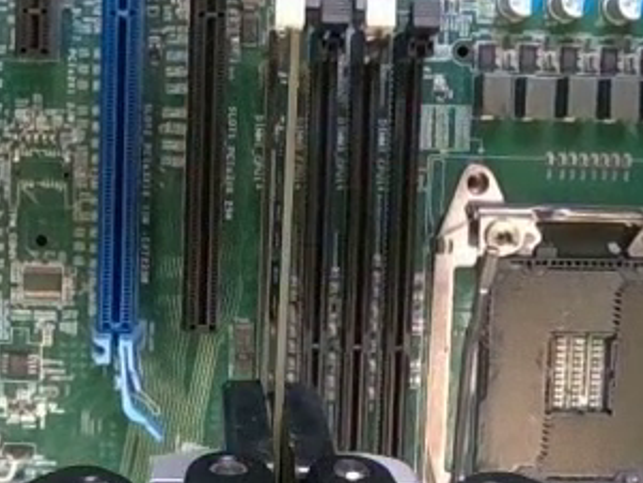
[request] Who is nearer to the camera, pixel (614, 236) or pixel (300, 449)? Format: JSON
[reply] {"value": "pixel (300, 449)"}
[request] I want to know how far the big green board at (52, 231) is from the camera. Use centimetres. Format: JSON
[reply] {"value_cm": 19.9}
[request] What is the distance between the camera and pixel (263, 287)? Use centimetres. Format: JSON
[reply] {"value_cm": 20.9}
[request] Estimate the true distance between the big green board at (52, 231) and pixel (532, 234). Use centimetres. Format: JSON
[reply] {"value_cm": 11.8}
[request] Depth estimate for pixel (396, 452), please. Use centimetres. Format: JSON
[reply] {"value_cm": 21.5}
